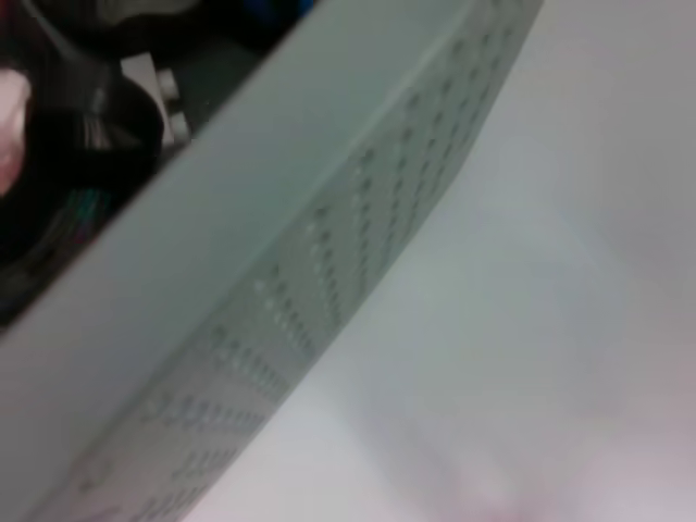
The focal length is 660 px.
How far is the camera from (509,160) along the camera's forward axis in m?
0.223

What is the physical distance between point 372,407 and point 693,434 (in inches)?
3.78

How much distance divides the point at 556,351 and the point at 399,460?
59mm

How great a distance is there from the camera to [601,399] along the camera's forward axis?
0.203 metres

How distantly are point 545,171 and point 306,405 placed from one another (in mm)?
110

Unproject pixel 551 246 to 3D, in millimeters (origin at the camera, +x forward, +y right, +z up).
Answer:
(215, 68, 6)

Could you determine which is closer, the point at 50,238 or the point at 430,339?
the point at 50,238

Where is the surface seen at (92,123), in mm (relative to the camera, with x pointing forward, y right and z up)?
(143, -53, 31)

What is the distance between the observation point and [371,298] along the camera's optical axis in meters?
0.210

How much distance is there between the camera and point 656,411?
20.2 centimetres

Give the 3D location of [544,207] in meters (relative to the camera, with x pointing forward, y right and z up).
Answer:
(0.218, 0.067, 0.019)

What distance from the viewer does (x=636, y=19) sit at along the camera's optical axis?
0.234m

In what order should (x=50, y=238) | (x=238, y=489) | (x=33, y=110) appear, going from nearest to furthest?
(x=33, y=110), (x=50, y=238), (x=238, y=489)

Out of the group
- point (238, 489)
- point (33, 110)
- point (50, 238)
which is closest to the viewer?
point (33, 110)

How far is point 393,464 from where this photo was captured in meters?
0.200

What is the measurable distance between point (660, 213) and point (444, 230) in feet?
0.229

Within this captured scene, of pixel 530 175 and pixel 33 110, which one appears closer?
pixel 33 110

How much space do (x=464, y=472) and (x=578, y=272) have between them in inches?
2.85

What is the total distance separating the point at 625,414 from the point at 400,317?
7.3cm

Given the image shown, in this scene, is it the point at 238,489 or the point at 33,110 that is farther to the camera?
the point at 238,489

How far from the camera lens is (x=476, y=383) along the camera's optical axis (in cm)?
20.5

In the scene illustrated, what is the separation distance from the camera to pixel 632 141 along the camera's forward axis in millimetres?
223

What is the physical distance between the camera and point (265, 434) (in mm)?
202
